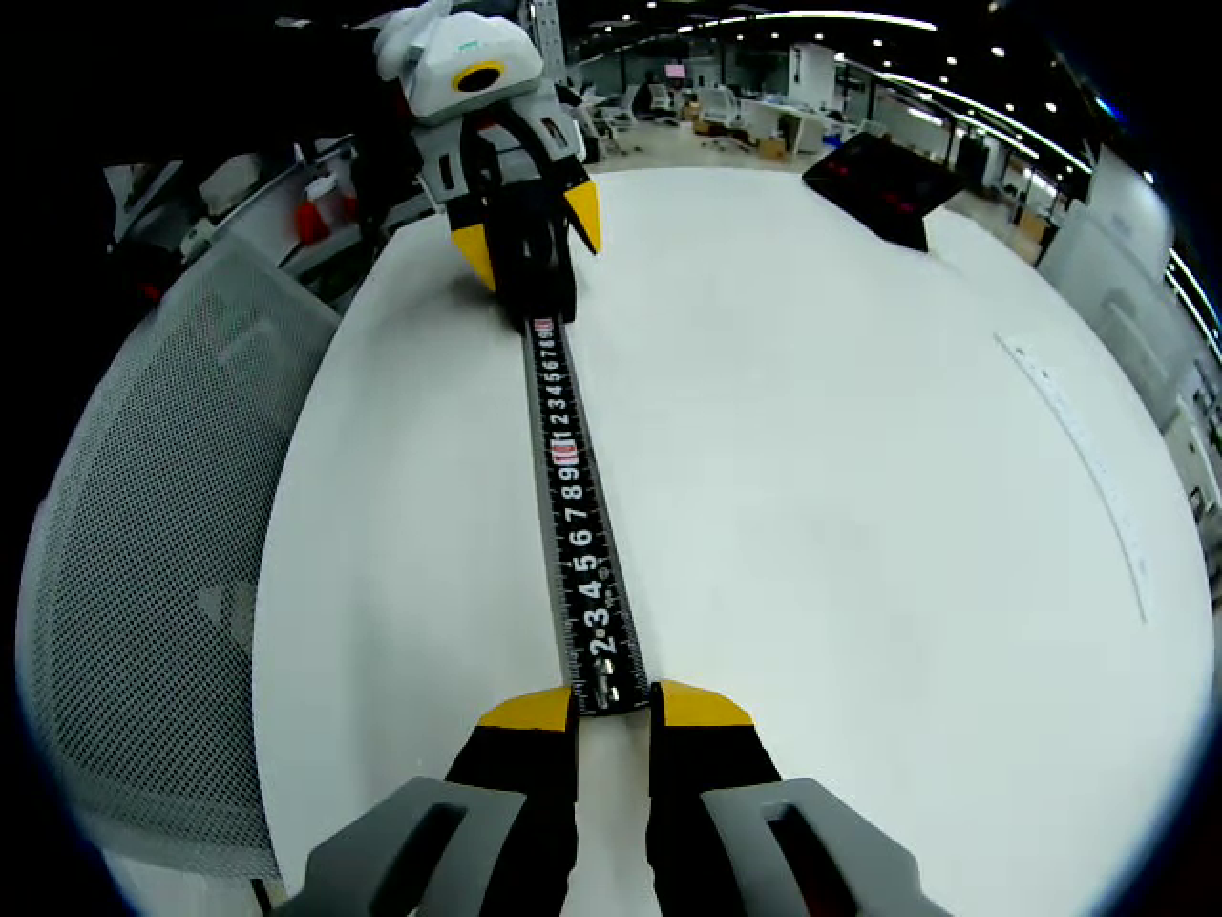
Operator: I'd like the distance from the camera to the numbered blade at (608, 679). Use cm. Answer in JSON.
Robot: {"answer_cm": 11.7}
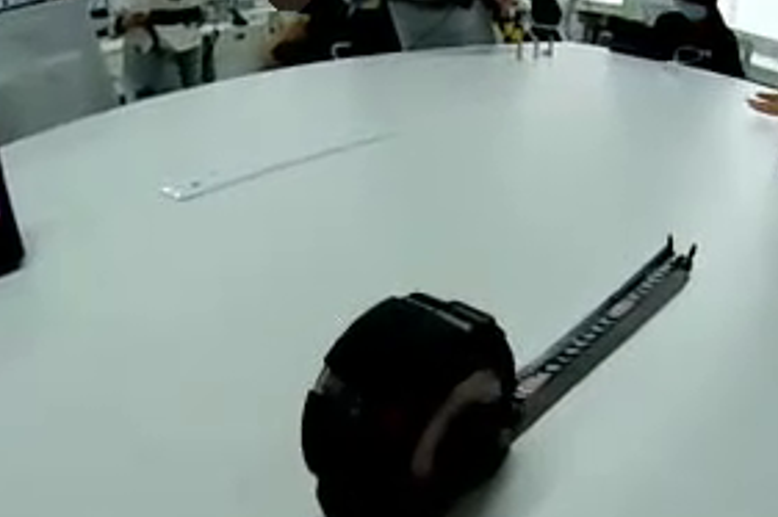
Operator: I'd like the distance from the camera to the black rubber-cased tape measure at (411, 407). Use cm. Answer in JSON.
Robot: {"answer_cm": 18.0}
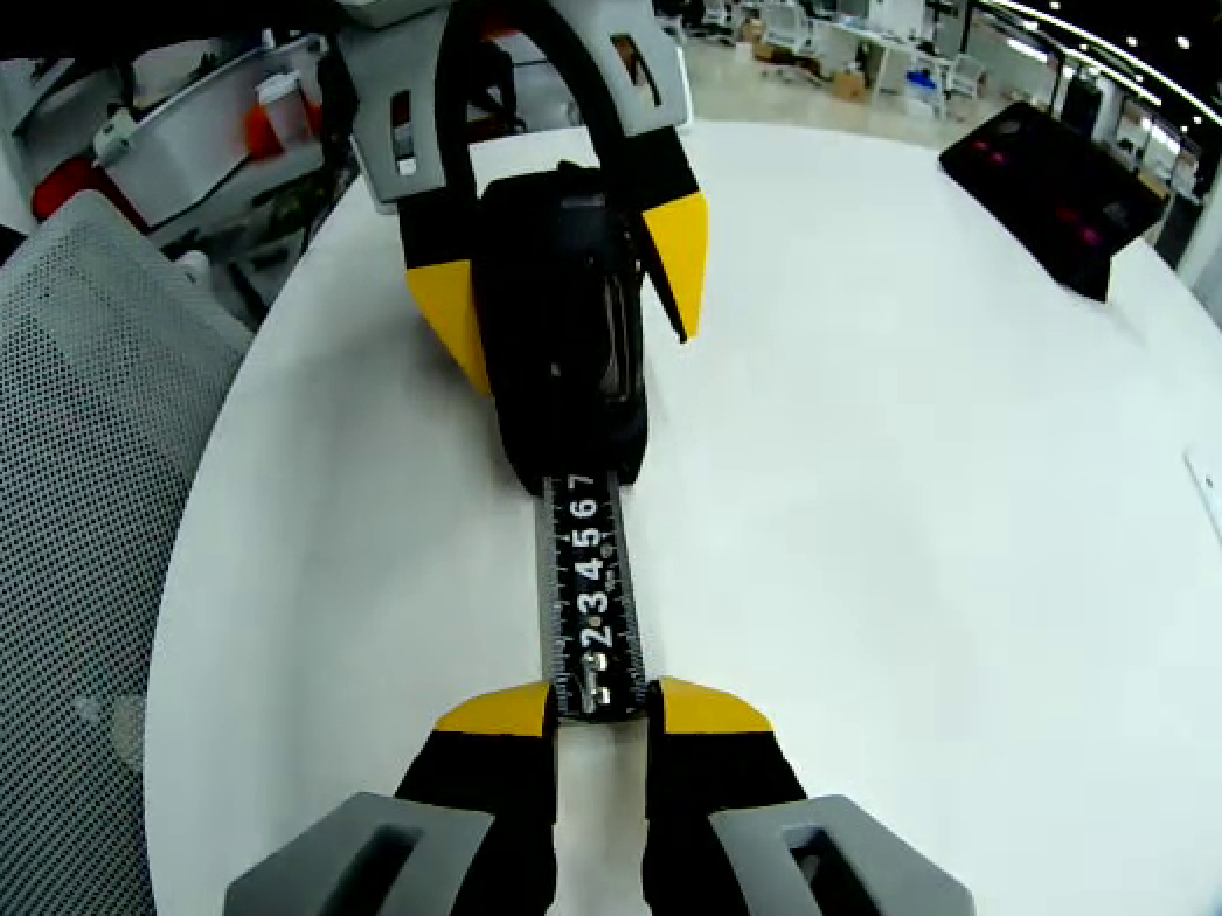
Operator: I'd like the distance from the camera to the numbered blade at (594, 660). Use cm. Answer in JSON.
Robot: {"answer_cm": 11.9}
